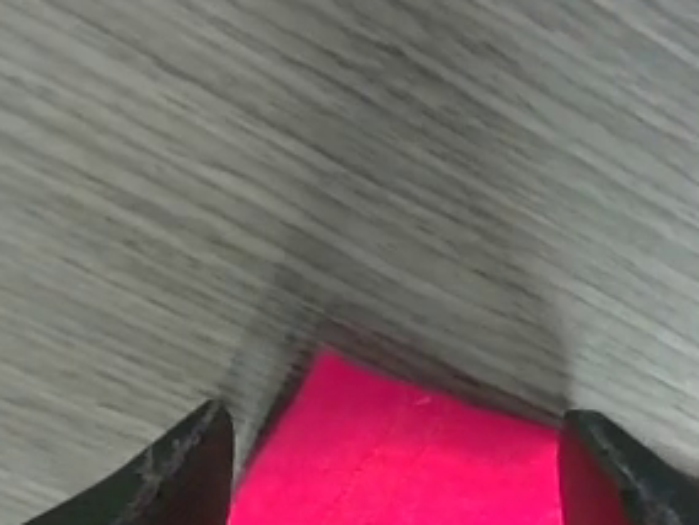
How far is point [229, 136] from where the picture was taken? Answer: 136 millimetres.
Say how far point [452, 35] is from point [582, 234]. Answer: 36 millimetres.
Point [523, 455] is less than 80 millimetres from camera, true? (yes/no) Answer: No.
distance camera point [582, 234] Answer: 143 millimetres.
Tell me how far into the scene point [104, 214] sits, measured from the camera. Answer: 140 millimetres.
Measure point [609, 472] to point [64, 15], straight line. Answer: 90 millimetres.
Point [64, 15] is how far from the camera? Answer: 130 millimetres.
